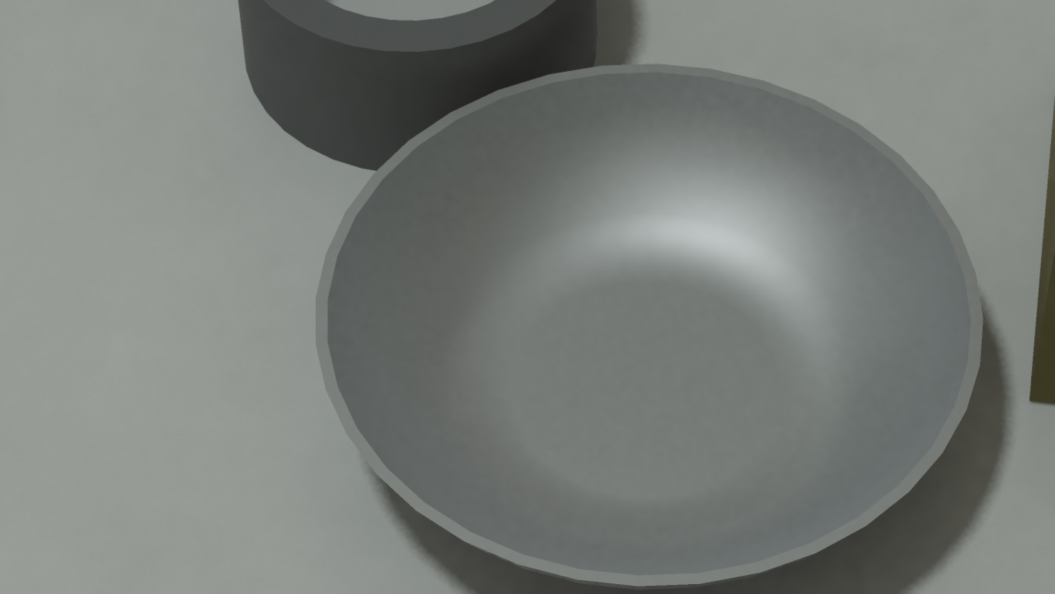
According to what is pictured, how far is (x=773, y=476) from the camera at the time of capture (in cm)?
83.5

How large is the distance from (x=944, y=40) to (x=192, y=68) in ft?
0.684

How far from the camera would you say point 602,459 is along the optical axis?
2.752 feet

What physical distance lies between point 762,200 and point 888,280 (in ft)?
0.142

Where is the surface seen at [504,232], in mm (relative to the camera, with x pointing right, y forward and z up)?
(-6, 876, 17)

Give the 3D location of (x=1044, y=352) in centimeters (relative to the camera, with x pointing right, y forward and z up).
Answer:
(12.9, 83.7, -1.4)

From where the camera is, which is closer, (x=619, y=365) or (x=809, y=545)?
(x=809, y=545)

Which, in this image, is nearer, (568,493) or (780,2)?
(568,493)

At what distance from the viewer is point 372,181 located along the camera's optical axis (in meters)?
0.855

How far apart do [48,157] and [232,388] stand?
3.77 inches

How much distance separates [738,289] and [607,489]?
0.072 meters

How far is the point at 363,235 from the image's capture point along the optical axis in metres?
0.850

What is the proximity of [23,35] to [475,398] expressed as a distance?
18.3 cm

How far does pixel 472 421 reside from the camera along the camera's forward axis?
0.846 m

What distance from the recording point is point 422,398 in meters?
0.843

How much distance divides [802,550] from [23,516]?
7.73 inches

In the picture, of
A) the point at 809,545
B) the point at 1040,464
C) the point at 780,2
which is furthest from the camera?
the point at 780,2

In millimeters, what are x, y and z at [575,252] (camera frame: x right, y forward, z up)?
(13, 879, 12)

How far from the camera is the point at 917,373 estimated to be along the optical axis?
0.835 m

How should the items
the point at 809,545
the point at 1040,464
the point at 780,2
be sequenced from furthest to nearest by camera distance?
the point at 780,2, the point at 1040,464, the point at 809,545

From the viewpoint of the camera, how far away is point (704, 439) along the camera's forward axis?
842 millimetres

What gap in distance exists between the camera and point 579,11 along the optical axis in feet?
2.935
